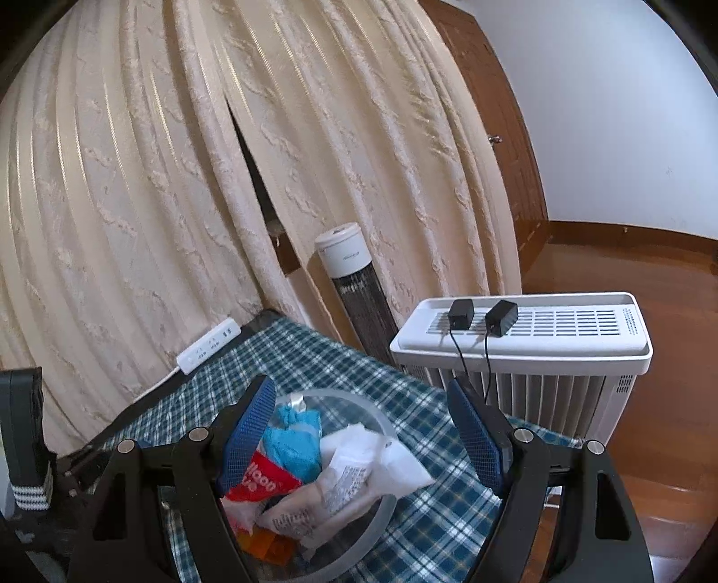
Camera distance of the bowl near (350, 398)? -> Approx. 27 centimeters
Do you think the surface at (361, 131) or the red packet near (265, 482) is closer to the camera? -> The red packet near (265, 482)
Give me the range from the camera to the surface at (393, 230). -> Approx. 84 centimeters
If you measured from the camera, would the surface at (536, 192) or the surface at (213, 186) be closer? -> The surface at (213, 186)
